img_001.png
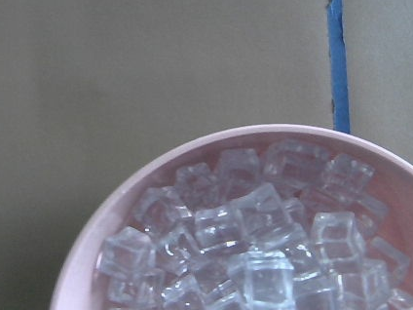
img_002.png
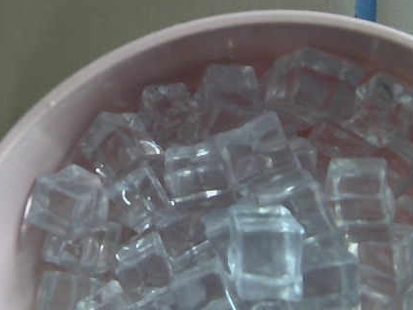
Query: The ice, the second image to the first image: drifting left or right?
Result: Left.
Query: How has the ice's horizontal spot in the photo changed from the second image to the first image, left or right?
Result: Left.
